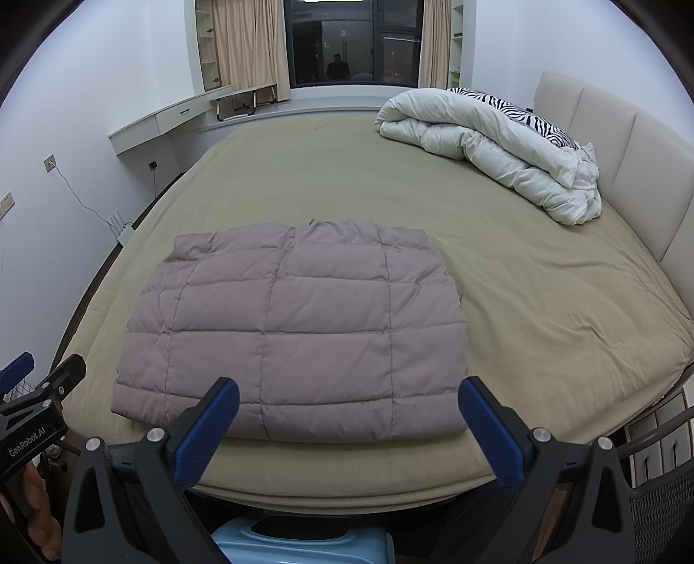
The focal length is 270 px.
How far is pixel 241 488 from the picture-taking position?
23.6 centimetres

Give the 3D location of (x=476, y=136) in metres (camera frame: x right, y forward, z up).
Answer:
(0.449, 0.701, 0.562)

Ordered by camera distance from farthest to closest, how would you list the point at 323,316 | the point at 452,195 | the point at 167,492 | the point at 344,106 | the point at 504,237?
the point at 344,106, the point at 452,195, the point at 504,237, the point at 323,316, the point at 167,492

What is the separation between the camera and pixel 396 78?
213.3 centimetres

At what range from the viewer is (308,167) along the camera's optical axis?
0.763 meters

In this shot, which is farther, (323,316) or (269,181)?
(269,181)

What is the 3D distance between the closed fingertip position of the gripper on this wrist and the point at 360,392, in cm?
14.1

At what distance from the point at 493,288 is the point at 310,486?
1.326ft

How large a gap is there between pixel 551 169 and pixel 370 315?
749mm

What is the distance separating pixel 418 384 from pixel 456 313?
4.00 inches

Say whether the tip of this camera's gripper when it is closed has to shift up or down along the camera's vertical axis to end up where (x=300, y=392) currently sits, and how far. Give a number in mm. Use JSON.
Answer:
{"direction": "down", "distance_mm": 56}

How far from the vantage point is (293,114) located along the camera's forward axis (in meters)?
1.776

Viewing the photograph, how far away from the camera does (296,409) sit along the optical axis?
0.246m

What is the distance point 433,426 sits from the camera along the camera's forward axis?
250 millimetres

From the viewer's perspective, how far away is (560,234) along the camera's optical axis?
0.545 m

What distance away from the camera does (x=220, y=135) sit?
1814 millimetres

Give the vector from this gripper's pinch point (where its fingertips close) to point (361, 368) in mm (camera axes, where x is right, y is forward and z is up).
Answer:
(15, 140, -34)

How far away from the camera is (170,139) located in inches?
66.73

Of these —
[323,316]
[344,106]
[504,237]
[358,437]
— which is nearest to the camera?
[358,437]

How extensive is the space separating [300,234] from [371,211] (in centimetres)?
25.1

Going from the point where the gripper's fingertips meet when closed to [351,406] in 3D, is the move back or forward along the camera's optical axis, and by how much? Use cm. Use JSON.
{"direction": "forward", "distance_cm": 12.3}

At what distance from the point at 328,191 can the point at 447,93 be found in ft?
2.163

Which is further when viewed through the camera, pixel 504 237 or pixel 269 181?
pixel 269 181

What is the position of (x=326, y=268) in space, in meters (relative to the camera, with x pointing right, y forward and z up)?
(-0.024, 0.333, 0.040)

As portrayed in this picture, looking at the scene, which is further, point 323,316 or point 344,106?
point 344,106

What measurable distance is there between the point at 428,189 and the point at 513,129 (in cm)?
39.6

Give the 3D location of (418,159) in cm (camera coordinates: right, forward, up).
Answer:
(25.3, 81.1, 48.9)
